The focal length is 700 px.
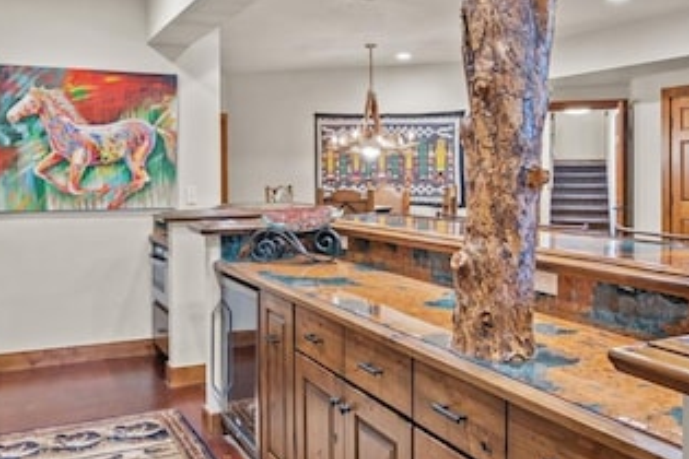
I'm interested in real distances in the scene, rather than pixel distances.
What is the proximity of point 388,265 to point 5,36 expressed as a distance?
3.23 meters

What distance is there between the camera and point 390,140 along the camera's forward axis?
338 inches

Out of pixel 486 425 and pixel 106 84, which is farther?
pixel 106 84

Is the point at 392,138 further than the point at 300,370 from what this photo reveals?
Yes

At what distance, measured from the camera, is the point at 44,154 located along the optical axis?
4.78 m

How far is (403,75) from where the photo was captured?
8768mm

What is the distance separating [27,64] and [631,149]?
5.71m

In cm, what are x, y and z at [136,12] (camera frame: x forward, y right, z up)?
(496, -153, 160)

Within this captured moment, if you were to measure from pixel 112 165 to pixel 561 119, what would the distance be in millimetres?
5765

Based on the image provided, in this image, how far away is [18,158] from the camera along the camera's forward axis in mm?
4708

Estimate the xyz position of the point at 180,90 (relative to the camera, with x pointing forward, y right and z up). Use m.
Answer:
(5.15, -1.24, 1.05)

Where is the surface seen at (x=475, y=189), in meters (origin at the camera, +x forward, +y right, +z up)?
(1.81, 0.34, 0.11)

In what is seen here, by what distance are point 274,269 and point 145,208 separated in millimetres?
2204

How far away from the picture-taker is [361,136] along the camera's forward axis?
7.92 m

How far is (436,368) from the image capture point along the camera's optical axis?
1804 mm

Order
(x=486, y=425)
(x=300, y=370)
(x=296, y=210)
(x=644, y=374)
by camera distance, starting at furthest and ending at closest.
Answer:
(x=296, y=210) > (x=300, y=370) > (x=486, y=425) > (x=644, y=374)

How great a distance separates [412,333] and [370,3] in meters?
3.90

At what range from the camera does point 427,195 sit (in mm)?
9137

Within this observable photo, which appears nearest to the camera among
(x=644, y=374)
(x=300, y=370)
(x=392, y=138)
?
(x=644, y=374)

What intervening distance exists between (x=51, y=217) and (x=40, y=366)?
103 centimetres

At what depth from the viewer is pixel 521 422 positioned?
153 cm

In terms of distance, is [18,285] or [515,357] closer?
[515,357]

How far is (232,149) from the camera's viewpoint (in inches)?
347
